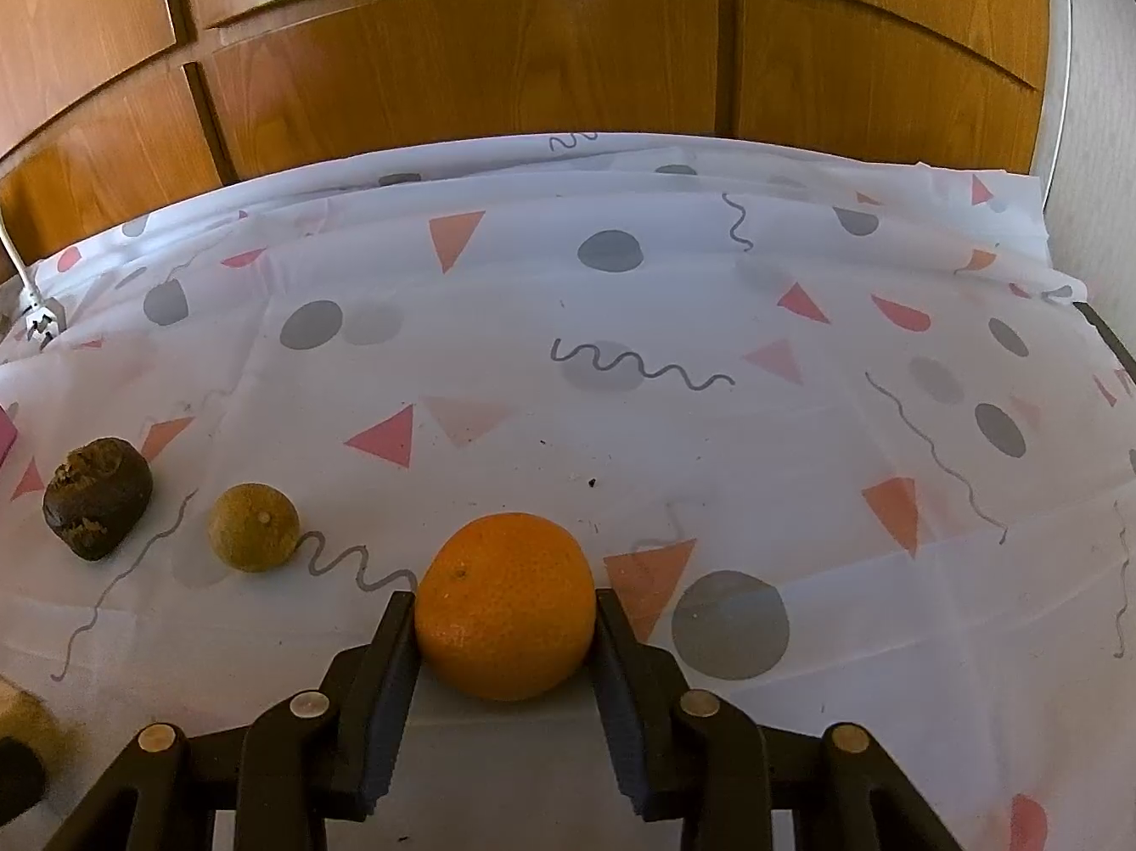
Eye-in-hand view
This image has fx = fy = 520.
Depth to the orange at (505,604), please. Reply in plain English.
I'd estimate 0.096 metres.
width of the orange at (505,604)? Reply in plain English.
I'd estimate 0.037 metres.
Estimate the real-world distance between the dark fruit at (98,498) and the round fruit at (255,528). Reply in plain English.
It's about 0.071 metres.
